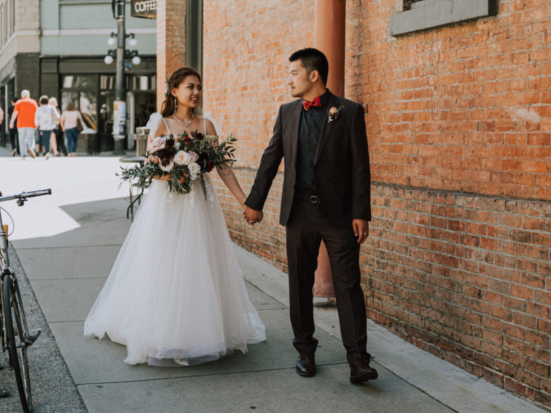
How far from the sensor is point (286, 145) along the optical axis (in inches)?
209

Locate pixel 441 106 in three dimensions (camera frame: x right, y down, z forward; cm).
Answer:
(116, -70, 565)

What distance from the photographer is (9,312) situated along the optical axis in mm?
4339

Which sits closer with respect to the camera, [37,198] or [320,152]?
[320,152]

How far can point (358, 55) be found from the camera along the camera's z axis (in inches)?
269

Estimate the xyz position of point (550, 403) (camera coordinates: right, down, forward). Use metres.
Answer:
(1.55, 1.11, 4.56)

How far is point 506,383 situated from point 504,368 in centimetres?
9

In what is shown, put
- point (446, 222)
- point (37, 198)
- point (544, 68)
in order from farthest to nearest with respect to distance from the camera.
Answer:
point (37, 198) > point (446, 222) > point (544, 68)

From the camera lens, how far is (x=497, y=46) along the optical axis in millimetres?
5059

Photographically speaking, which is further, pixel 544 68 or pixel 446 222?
pixel 446 222

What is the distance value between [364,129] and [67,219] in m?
8.29

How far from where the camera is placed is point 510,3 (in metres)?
4.95

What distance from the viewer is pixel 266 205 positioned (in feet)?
30.2

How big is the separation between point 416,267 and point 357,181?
1.21 metres

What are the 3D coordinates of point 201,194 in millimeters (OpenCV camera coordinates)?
(-530, -87, 5767)

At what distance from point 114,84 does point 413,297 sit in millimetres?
28721

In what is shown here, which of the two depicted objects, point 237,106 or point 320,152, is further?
point 237,106

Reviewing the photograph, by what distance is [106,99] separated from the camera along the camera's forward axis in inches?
1303

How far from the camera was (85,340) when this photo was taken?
599 cm

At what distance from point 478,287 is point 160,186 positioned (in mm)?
2311

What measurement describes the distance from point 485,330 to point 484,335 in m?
0.04

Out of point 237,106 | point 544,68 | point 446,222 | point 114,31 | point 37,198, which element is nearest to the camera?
point 544,68

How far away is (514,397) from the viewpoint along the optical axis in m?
4.82
